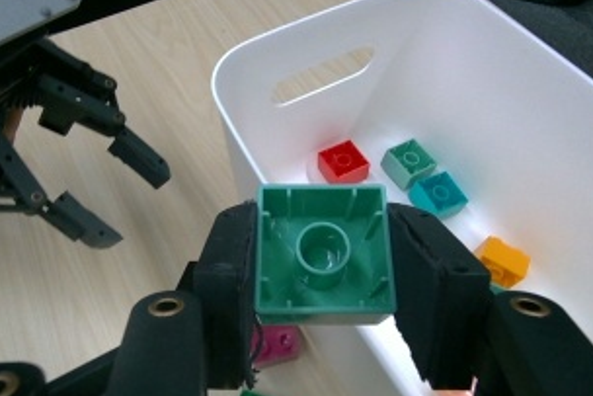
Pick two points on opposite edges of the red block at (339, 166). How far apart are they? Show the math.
Physical span ≈ 3.8 cm
Edge pixels: (320, 173), (364, 157)
Apparent span = sqrt((364 - 320)^2 + (173 - 157)^2) = 47 px
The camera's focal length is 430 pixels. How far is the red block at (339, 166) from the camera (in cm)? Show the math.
Depth = focal length * physical span / apparent span = 430 * 3.8 / 47 = 34.8 cm
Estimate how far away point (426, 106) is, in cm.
33.3
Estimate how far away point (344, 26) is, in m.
0.265
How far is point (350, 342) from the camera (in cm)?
19.2
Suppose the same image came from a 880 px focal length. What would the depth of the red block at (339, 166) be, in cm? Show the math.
Depth = focal length * physical span / apparent span = 880 * 3.8 / 47 = 71.1 cm
